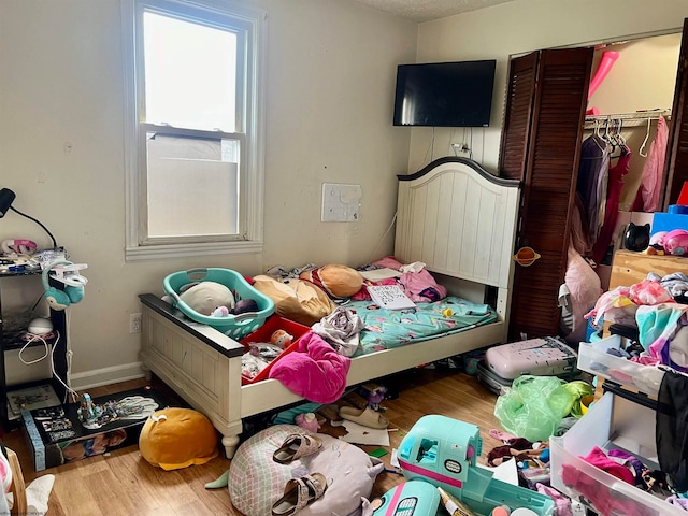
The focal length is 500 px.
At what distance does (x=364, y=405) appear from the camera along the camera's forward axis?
267 cm

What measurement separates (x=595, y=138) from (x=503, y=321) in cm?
135

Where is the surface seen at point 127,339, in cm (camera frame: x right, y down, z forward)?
(-129, 48, 299)

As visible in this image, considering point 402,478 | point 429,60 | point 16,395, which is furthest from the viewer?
point 429,60

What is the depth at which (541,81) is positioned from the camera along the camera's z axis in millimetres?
3164

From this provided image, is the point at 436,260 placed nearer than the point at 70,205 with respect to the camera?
No

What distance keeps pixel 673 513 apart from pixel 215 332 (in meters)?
1.85

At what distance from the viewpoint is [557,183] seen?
126 inches

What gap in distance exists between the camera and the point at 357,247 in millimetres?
3967

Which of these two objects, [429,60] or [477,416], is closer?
[477,416]

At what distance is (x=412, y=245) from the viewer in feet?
13.1

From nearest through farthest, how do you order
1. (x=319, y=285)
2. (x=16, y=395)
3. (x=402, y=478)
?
1. (x=402, y=478)
2. (x=16, y=395)
3. (x=319, y=285)

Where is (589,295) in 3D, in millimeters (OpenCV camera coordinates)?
(1527, 231, 3127)

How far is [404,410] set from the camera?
2768 mm

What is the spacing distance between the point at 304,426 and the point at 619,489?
4.52 feet

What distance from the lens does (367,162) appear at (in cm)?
390

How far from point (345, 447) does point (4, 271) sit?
1.67m

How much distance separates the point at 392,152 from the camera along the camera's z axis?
4.05 meters

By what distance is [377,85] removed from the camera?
12.6 ft

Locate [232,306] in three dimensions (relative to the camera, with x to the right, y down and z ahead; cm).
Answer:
(-62, 27, 281)

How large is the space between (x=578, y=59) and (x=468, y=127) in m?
0.85

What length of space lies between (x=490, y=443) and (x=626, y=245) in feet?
3.70

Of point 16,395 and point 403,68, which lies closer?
point 16,395
